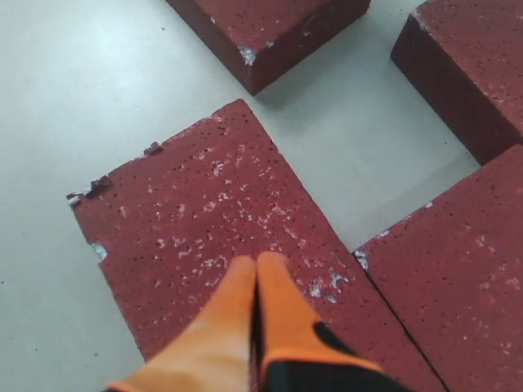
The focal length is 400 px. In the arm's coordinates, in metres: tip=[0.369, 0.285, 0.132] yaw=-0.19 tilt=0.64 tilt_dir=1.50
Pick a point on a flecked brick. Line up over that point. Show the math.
Flecked brick: at (216, 196)
Spot straight below the gripper: (274, 290)
Gap right in the image ≈ -0.031 m
Gap up in the image ≈ 0.051 m
Image right, in the arm's axes = (cos(yaw), sin(yaw)) = (cos(-0.19), sin(-0.19)) = (0.982, -0.189)
Image up, in the arm's axes = (-sin(yaw), cos(yaw)) = (0.189, 0.982)
Move = gap right × image right + gap up × image up = -0.031 × (0.982, -0.189) + 0.051 × (0.189, 0.982) = (-0.021, 0.056) m
New position = tip + move = (0.369, 0.285) + (-0.021, 0.056) = (0.348, 0.341) m
Length of the move = √((-0.021)² + 0.056²) = 0.060 m
Already lined up (within 0.02 m)? 0.060 ≥ 0.02, so no
